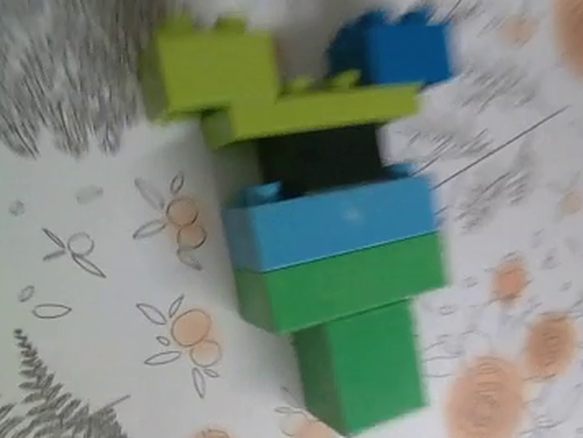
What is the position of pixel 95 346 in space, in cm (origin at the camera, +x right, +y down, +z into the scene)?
(-5.9, 3.9, 20.1)

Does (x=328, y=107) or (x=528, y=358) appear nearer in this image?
(x=328, y=107)

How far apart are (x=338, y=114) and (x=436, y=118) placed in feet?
0.21

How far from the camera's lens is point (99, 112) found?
20.3cm

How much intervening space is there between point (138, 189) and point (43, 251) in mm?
33

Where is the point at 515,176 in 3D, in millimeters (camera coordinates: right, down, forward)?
(93, -18, 260)

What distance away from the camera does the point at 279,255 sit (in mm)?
188

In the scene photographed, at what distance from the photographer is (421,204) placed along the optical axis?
0.675 feet

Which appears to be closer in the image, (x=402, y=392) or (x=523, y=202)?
(x=402, y=392)

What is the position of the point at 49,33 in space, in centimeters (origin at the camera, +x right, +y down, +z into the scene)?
(-6.8, -5.2, 19.9)

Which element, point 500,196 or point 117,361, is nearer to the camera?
point 117,361

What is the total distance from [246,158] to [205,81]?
0.133 ft

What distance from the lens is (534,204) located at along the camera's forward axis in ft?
0.86

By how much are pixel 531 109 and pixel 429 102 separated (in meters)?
0.05

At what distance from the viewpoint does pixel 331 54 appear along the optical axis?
0.735ft

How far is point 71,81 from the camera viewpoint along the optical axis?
0.657 feet

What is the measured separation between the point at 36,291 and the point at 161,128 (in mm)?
61

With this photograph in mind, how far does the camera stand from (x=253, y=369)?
21.8 centimetres

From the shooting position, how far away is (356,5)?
23.4 cm

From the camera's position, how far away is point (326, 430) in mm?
227

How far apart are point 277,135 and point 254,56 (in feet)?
0.08
